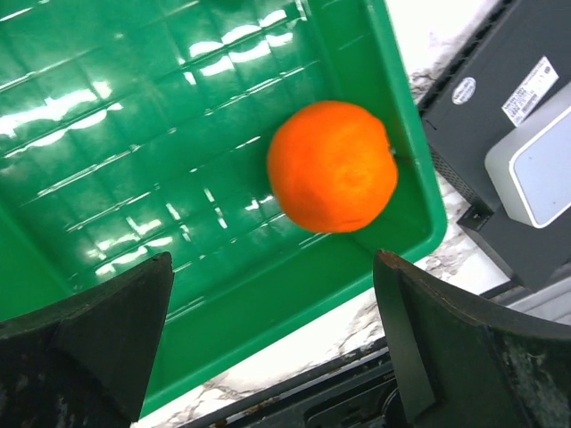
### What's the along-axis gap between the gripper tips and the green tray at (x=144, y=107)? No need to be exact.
Approx. 10 cm.

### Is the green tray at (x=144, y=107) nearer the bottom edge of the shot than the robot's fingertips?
No.

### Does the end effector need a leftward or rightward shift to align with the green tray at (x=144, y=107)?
Left.

